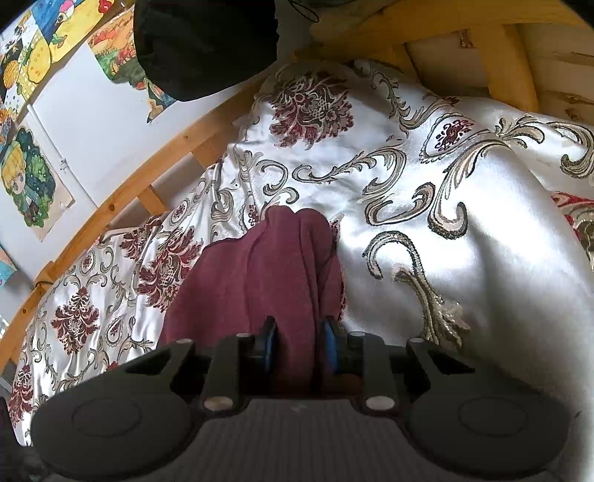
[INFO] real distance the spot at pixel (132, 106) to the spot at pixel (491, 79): 0.76 m
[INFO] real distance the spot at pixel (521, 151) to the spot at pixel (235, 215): 0.37 m
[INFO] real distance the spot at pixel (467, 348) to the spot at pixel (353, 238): 0.10 m
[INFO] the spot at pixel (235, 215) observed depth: 0.41 m
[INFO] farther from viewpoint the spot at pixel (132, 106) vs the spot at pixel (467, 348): the spot at pixel (132, 106)
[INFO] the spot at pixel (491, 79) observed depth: 0.16 m
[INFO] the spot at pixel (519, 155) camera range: 0.14 m
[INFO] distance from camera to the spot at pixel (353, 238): 0.17 m
